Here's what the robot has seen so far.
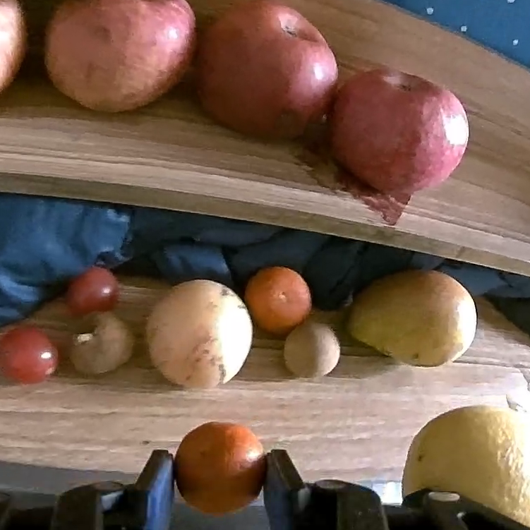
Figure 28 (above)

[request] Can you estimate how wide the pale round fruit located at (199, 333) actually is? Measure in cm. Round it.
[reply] ~5cm.
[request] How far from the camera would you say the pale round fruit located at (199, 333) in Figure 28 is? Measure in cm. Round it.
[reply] ~22cm.
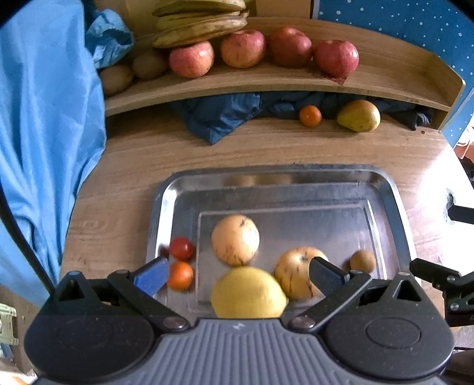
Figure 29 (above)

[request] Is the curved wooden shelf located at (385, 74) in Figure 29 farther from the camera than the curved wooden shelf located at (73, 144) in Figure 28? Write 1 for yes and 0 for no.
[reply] 1
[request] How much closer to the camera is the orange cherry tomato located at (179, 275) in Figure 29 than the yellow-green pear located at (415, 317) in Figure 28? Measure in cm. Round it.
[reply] 5cm.
